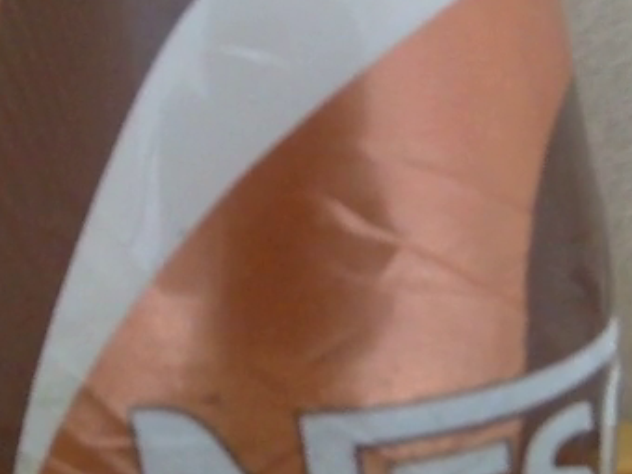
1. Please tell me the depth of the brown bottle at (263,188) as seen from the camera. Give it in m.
0.052
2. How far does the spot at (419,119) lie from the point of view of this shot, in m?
0.053
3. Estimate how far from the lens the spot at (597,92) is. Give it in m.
0.078
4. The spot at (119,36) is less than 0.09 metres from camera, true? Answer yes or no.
yes
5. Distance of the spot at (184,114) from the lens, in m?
0.051
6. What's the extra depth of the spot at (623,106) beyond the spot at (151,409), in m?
0.027
